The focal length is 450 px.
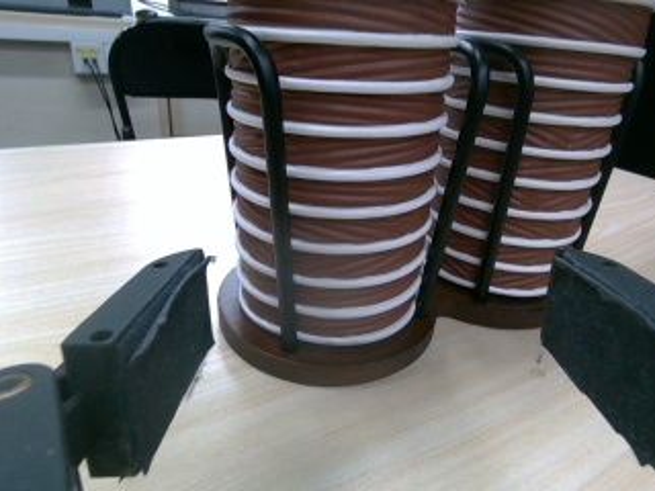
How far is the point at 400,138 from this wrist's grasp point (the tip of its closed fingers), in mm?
60

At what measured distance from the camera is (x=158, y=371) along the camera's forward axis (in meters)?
0.076

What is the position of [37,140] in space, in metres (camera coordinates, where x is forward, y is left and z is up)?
(1.372, 0.893, 0.325)

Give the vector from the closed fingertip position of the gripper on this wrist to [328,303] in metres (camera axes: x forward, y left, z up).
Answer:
(0.062, 0.011, -0.015)

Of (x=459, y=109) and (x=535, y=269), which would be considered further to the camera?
(x=535, y=269)

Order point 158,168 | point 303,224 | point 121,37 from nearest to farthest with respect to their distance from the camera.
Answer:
point 303,224
point 158,168
point 121,37

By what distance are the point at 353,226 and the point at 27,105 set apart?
4.995ft

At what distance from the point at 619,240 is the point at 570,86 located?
0.205 metres

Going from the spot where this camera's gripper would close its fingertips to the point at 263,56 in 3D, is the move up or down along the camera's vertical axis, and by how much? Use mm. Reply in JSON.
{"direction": "up", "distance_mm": 64}

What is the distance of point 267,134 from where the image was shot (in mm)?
142

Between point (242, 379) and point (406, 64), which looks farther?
point (242, 379)

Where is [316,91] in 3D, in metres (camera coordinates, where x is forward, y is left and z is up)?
(0.140, 0.004, 0.049)

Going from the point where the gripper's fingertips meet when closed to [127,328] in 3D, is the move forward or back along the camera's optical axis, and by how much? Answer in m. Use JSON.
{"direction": "back", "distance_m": 0.044}

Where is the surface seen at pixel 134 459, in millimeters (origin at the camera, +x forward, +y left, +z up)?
(69, 30, -33)

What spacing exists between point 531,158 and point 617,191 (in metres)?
0.319

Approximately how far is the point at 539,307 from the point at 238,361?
0.491 ft

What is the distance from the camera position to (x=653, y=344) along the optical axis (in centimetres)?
6.8

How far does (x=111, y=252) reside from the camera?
0.268 meters

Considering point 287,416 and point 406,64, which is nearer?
point 406,64

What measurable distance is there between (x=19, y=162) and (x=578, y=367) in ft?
1.533

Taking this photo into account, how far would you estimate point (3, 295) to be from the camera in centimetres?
22.3

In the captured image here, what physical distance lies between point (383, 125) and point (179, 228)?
20.0 centimetres

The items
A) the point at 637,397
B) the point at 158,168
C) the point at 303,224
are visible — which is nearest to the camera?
the point at 637,397

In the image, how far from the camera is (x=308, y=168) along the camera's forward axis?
15.0 cm

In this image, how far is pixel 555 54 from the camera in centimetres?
17.6

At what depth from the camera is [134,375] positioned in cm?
6.7

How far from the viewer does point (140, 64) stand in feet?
3.200
